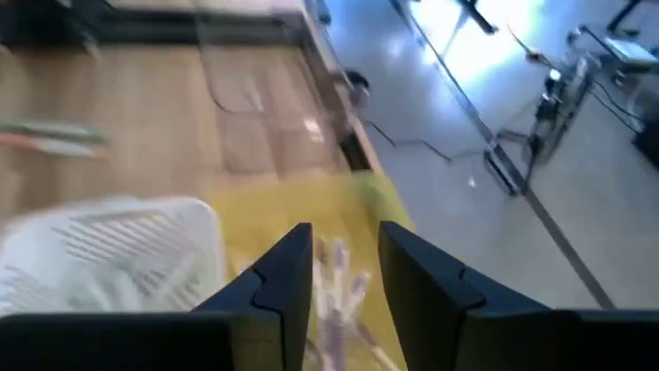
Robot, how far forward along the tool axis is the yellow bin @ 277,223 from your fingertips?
approximately 9.7 inches
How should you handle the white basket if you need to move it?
Grip it firmly by the rim and keep it level so its contents don't spill.
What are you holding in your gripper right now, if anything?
Nothing, the gripper looks empty.
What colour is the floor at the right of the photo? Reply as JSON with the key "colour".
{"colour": "grey"}
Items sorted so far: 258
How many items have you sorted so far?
I have sorted 258 items so far.
